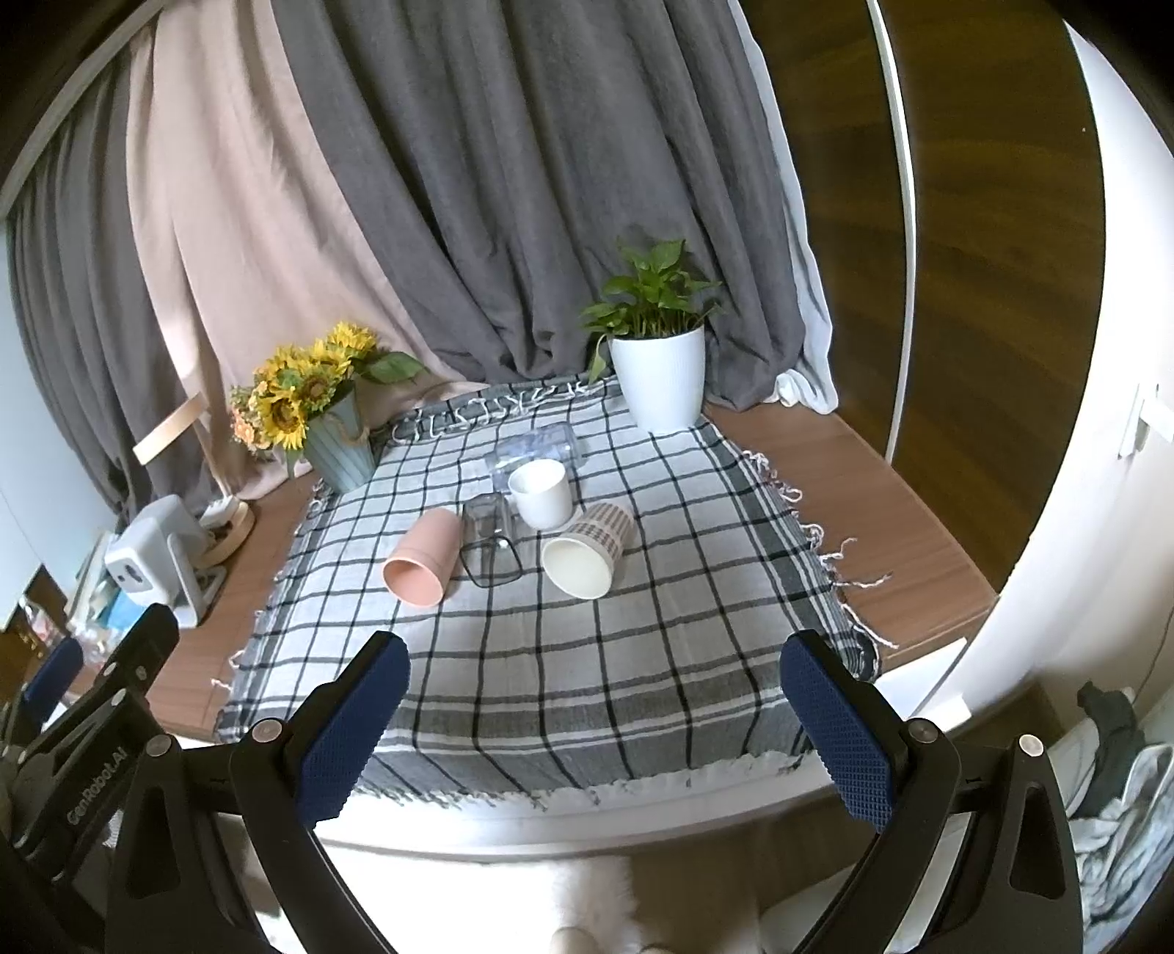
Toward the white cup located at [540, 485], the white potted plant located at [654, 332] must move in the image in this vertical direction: down.
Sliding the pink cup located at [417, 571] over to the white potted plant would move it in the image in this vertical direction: up.
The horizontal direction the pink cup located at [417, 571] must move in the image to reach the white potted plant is right.
